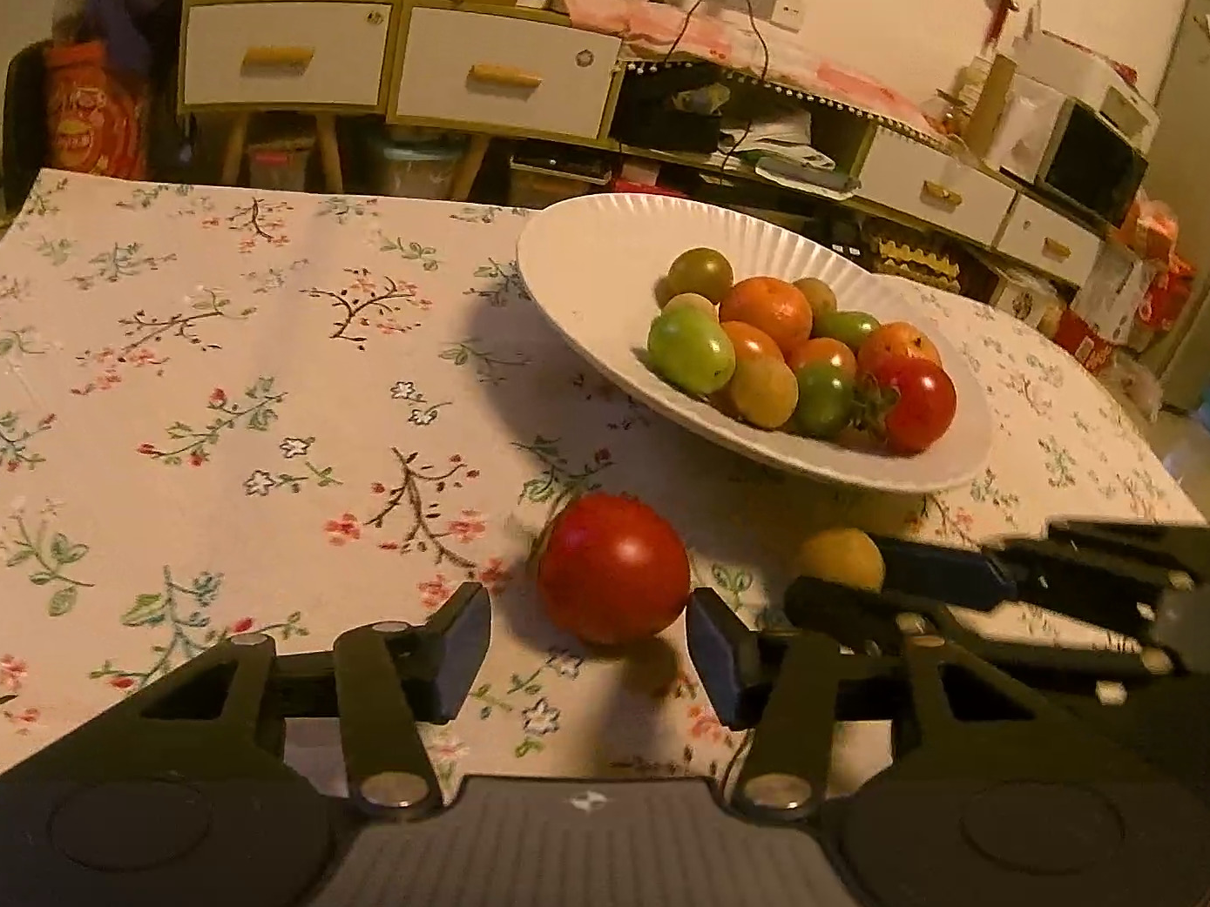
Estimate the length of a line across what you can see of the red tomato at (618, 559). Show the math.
Real span ~ 3.5 cm
Endpoints: (578, 638), (647, 505)
Span in the image = sqrt((647 - 578)**2 + (638 - 505)**2) = 150 px
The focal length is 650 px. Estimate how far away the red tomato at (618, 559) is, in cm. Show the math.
Distance from the camera = focal length * real span / span in the image = 650 * 3.5 / 150 = 15.2 cm
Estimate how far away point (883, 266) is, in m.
1.318
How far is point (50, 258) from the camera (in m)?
0.231
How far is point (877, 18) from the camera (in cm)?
114.8
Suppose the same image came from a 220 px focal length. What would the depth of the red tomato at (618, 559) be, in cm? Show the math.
Distance from the camera = focal length * real span / span in the image = 220 * 3.5 / 150 = 5.1 cm
